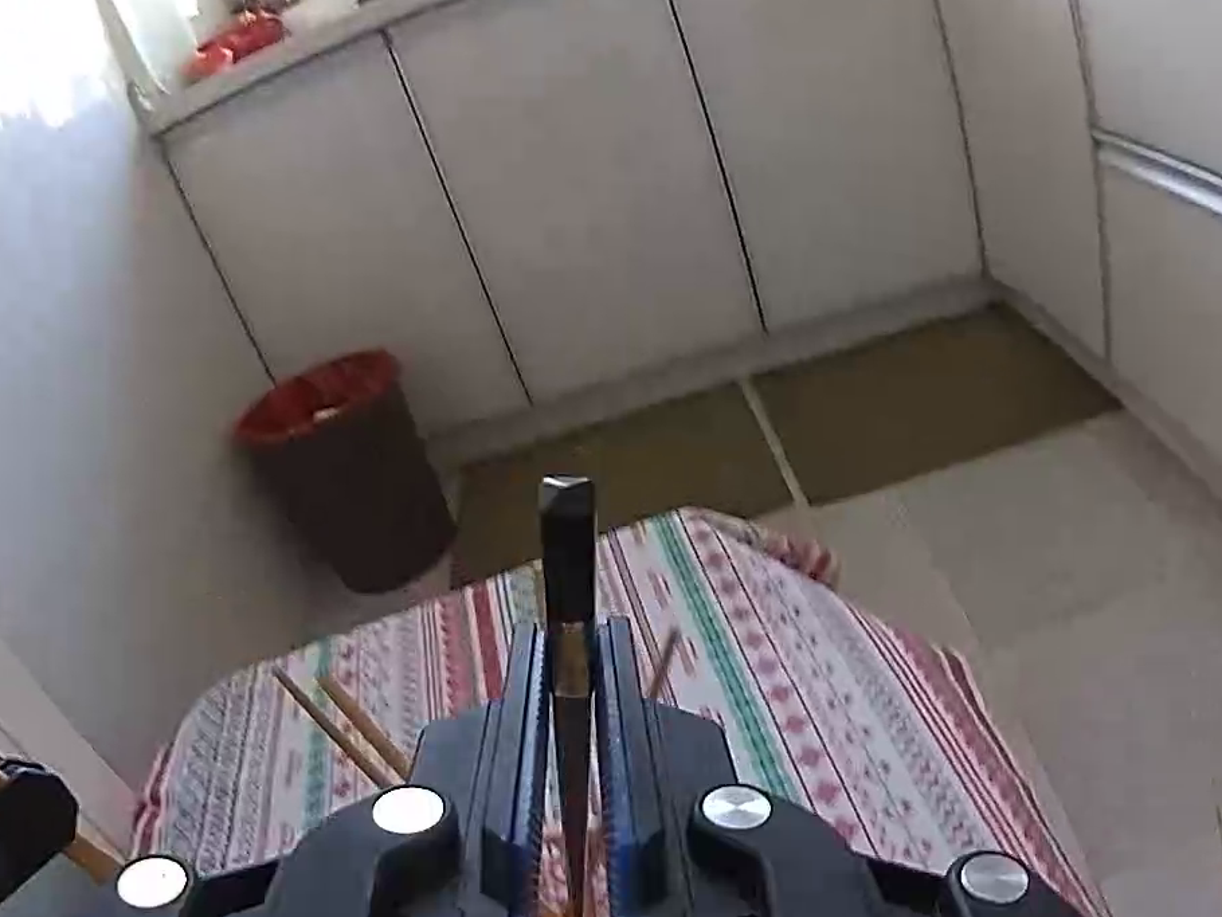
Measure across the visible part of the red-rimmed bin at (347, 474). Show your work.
Actual size ≈ 37.8 cm
Edges: (303, 370), (383, 594)
Apparent size = √((383 − 303)² + (594 − 370)²) = 238 px
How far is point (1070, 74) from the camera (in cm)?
77.6
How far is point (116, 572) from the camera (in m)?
0.82
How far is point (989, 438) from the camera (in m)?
1.05
